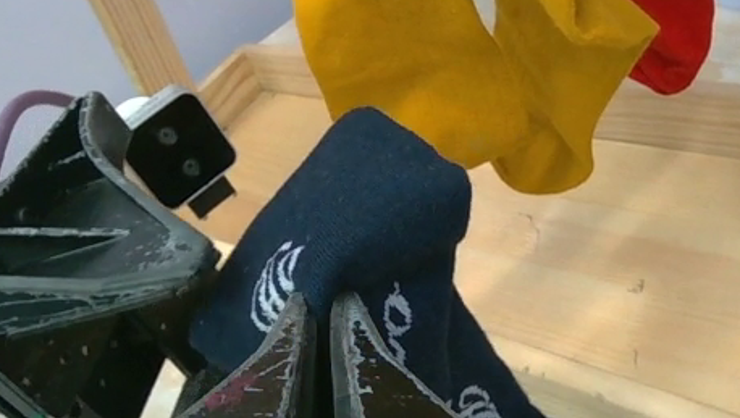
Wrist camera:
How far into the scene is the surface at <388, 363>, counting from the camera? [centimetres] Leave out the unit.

10.4

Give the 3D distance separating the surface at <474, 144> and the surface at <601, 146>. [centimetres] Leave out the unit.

22.9

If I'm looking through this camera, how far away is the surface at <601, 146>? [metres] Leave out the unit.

0.501

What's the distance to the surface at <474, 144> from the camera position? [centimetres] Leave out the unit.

30.6

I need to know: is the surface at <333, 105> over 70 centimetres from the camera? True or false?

false

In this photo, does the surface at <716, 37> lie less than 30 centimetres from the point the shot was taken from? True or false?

false

